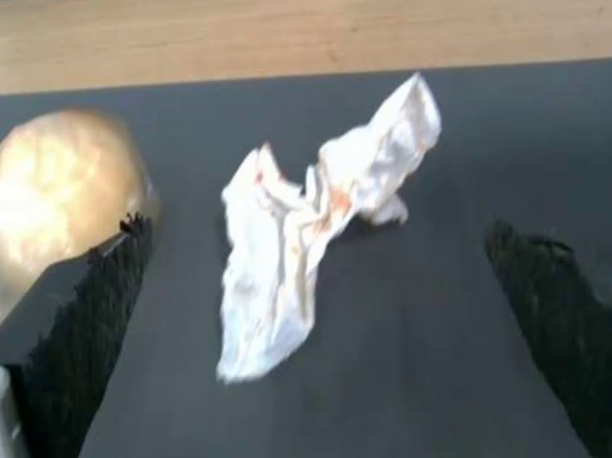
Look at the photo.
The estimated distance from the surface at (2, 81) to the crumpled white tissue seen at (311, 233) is 0.300 m.
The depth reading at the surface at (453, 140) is 0.255 m.
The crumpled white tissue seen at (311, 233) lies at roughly 0.189 m from the camera.
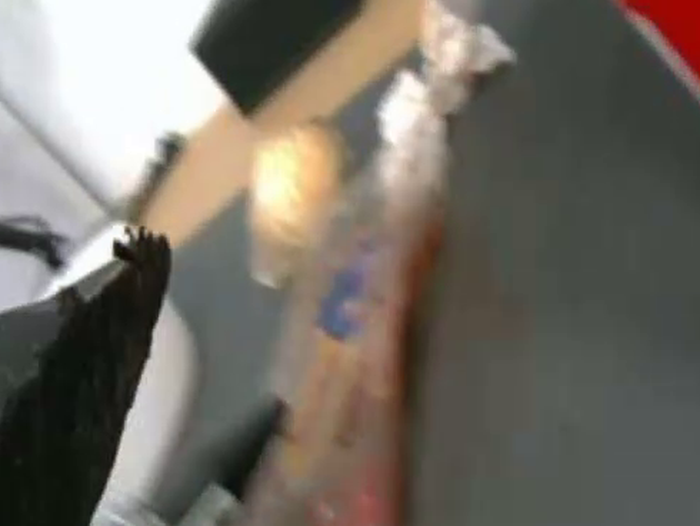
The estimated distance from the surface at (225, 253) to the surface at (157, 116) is 0.460 m.
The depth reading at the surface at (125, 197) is 1.172 m.
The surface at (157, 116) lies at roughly 1.060 m from the camera.
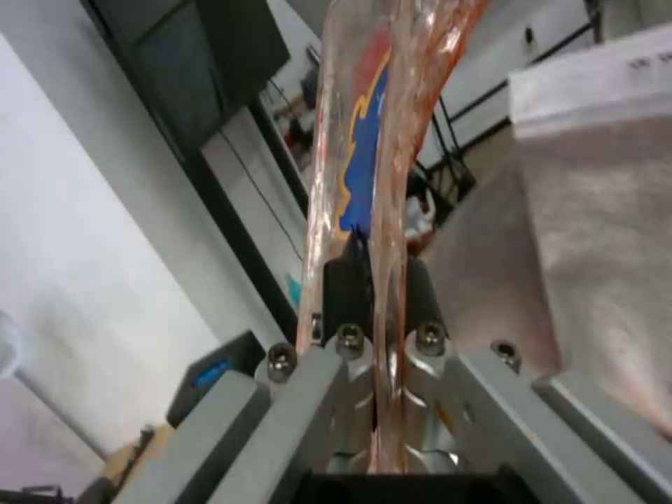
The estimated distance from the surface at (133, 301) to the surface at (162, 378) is 0.182 m.
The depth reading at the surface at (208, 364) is 0.792 m.
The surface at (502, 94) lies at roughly 2.595 m from the camera.
